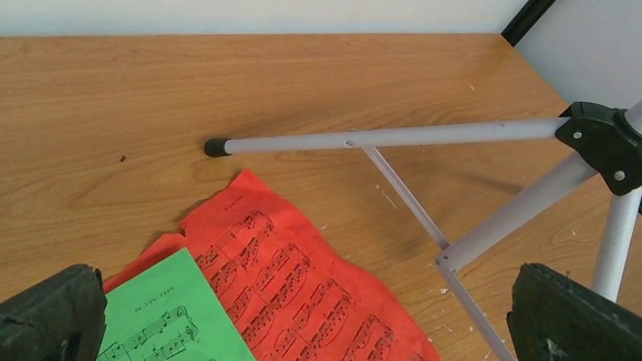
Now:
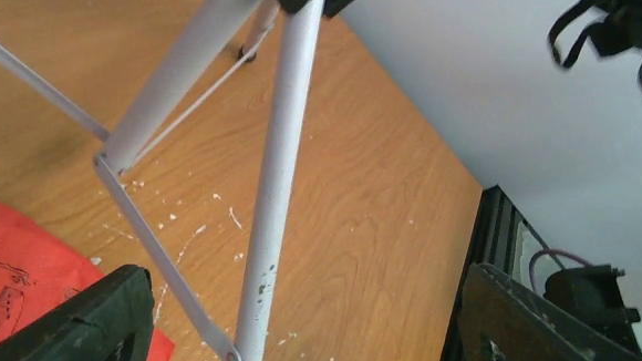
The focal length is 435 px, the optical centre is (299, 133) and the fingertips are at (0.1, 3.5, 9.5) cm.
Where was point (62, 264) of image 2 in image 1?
[412, 334]
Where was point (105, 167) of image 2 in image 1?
[446, 266]
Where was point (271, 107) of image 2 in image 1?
[599, 252]
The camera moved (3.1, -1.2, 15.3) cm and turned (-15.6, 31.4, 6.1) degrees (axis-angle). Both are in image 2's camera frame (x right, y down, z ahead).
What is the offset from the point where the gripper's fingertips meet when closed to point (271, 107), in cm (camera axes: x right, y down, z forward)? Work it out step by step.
Match in image 1: (599, 252)
Lens distortion: too large to triangulate
Depth ≈ 16.1 cm
Right of the camera = (x - centre x) × depth / focal length = (271 - 299) × 16.1 / 435 = -1.0 cm
Down from the camera = (y - centre y) × depth / focal length = (107 - 133) × 16.1 / 435 = -1.0 cm
From the fingertips = (right, down, depth) - fingertips = (-1.0, -1.0, 16.1) - (0.1, 3.5, 9.5) = (-1.1, -4.5, 6.6) cm
Would the fingertips close on that exact spot? no
